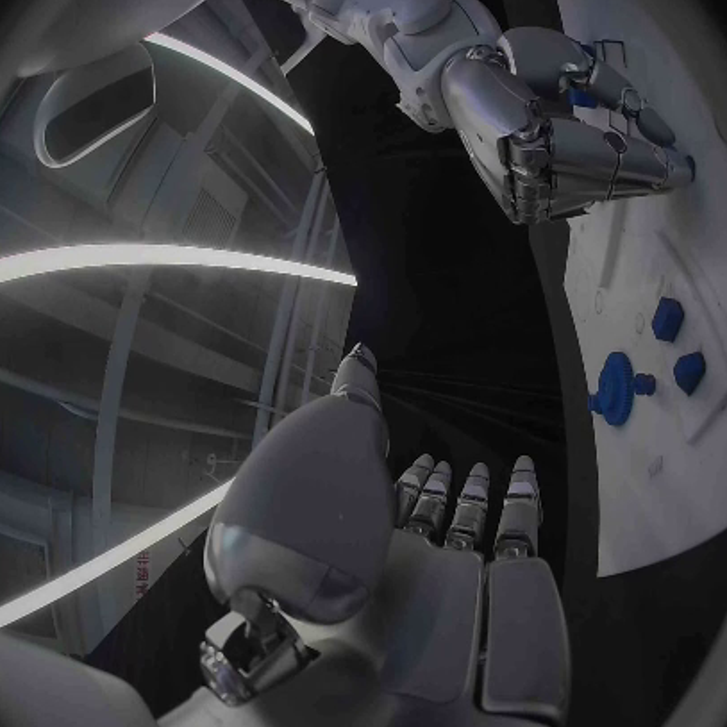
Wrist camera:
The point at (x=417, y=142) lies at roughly 112.9 cm from the camera.
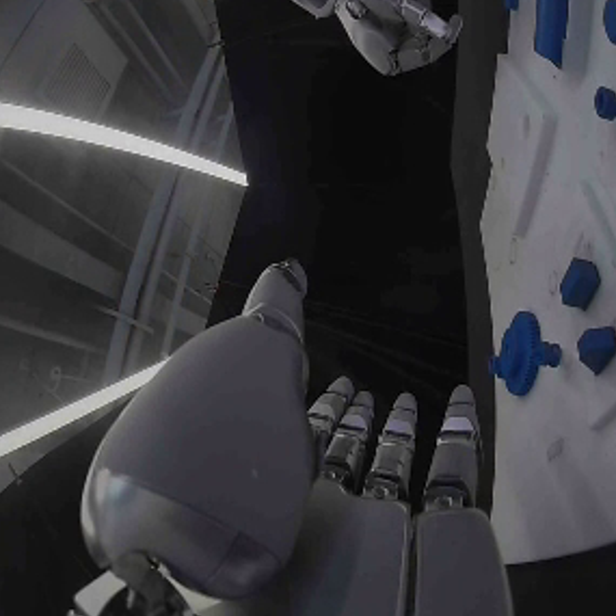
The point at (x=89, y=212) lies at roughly 182.1 cm from the camera.
